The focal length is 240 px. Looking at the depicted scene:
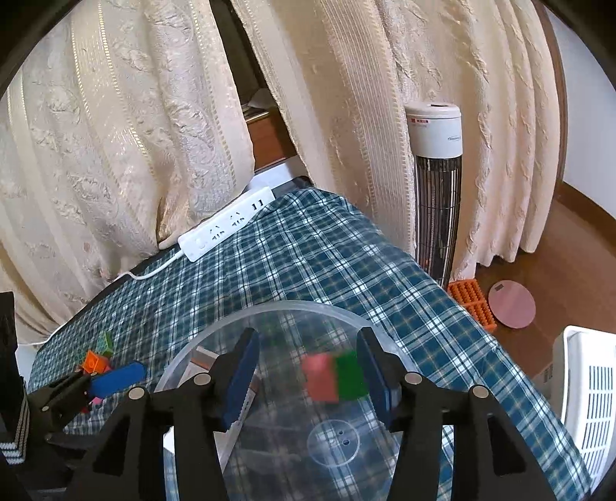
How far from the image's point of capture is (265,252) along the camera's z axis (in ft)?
0.973

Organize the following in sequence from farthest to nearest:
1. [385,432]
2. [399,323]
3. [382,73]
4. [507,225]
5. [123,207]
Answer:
[507,225] > [123,207] > [382,73] > [399,323] > [385,432]

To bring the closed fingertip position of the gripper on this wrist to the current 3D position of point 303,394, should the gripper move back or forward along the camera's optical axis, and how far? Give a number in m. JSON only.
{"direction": "forward", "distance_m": 0.027}

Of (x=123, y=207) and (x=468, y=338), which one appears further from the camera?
(x=123, y=207)

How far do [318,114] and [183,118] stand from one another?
0.235m

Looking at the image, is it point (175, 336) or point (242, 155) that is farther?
point (242, 155)

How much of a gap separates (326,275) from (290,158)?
29.5 cm

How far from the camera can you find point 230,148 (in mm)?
280

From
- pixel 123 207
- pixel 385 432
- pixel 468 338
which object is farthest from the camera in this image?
pixel 123 207

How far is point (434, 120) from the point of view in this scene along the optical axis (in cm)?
28.8

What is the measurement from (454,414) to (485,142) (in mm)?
615

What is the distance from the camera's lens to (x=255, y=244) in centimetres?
31.5

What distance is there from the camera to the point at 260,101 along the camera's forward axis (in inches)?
14.20

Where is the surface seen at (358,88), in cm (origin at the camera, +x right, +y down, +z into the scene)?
(7.0, -26.4, 26.4)

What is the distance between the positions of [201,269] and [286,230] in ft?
0.442

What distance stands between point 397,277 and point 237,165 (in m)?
0.257

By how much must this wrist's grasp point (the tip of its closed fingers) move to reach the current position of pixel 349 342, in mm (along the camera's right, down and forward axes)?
(29, 18, 46)

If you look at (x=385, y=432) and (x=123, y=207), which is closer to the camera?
(x=385, y=432)

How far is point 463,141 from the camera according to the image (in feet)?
1.456

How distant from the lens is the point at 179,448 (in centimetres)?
4.2

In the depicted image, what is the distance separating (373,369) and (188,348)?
0.163 m

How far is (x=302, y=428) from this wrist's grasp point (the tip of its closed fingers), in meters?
0.072

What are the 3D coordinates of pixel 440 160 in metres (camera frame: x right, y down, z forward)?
(0.230, -0.194, 0.340)

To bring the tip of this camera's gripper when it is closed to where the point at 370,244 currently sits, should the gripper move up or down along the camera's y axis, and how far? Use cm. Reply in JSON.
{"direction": "up", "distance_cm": 6.4}

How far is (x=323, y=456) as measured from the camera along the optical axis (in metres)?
0.118

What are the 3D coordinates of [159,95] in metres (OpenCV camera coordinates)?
(-0.246, -0.287, 0.250)

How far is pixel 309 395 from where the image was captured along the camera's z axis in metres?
0.154
